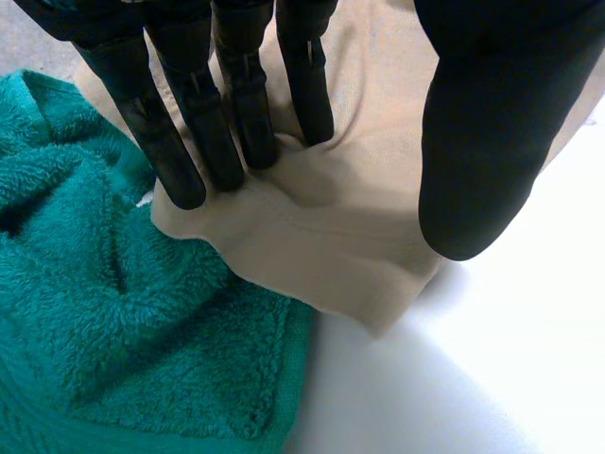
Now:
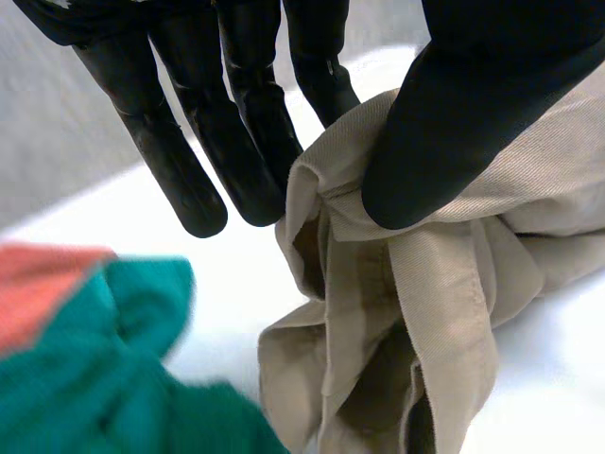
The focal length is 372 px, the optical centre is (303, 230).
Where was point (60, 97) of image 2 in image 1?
out of view
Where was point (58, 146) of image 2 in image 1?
[14, 40]
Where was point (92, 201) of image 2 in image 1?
hidden
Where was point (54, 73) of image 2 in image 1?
out of view
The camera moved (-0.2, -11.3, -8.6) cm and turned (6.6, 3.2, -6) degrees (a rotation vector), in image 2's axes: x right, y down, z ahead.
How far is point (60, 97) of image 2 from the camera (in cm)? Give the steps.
In image 1: out of view, so can't triangulate
Depth ≈ 60.6 cm
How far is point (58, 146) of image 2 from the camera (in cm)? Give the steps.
In image 1: (14, 40)
Lens distortion: small
With the camera's turn undone = (14, 40) rotated by (-6.6, -3.2, 6) degrees = (16, 55)
Parallax in y = 55 − 146 = -91 px
Pixels from centre = 55 − 230 = -175 px
Depth = (focal length × move down − pixels from centre × move ahead) / parallax = (372 × (-11.3) − (-175) × (-8.6)) / (-91) = (-4203.6 − 1505) / (-91) = -5708.6 / (-91) = 62.7 cm
